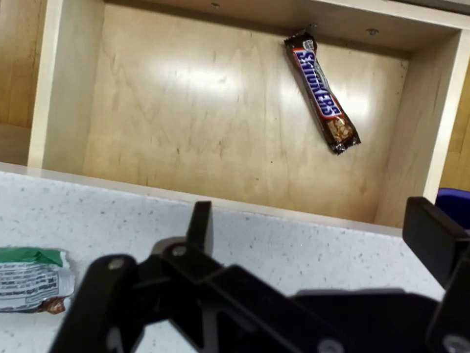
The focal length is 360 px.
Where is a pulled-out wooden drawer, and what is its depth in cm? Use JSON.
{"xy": [199, 132], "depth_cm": 40.8}
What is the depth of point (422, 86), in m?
0.36
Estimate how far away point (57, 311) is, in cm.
25.9
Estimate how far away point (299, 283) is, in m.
0.27
